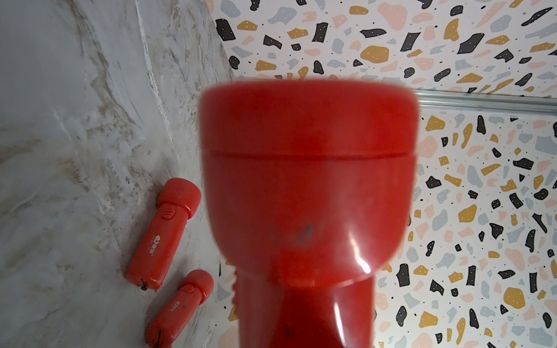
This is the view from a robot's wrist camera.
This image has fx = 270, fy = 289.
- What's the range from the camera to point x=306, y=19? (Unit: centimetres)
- Roughly 54.4 centimetres.
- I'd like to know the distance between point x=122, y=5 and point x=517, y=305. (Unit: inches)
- Roughly 39.6 inches.
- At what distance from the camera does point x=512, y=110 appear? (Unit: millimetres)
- Roughly 716 millimetres.
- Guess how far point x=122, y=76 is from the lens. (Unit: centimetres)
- Roughly 27.7 centimetres.
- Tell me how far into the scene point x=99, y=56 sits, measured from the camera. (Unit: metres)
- Roughly 0.248 metres.
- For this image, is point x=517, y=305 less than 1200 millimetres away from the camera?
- Yes.
